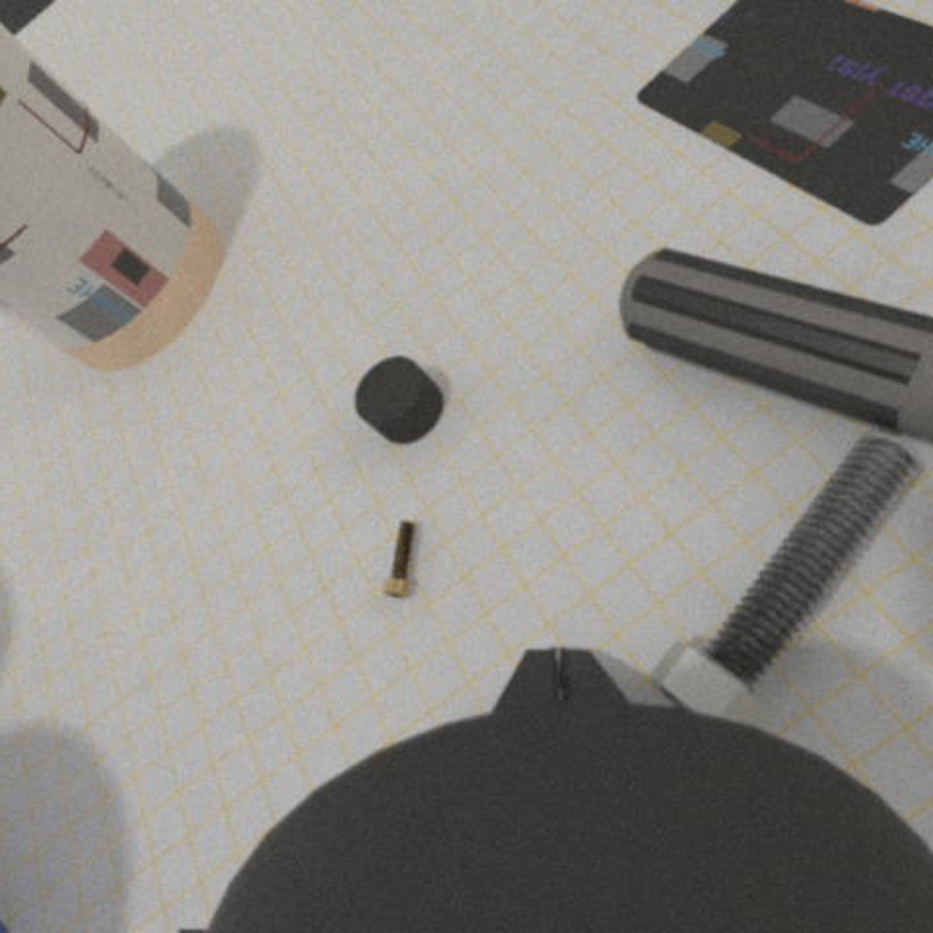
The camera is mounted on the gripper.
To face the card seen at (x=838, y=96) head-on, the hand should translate 7.2 cm right and 11.9 cm up.
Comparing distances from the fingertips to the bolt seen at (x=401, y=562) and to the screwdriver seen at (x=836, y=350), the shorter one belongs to the bolt.
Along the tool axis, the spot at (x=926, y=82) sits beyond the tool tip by 6.0 cm.
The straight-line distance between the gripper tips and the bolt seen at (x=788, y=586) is 4.9 cm.
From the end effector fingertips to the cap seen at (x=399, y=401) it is 7.6 cm.
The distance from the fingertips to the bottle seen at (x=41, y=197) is 18.9 cm.
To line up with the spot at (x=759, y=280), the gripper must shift right.
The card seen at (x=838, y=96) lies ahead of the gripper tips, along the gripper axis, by 6.9 cm.
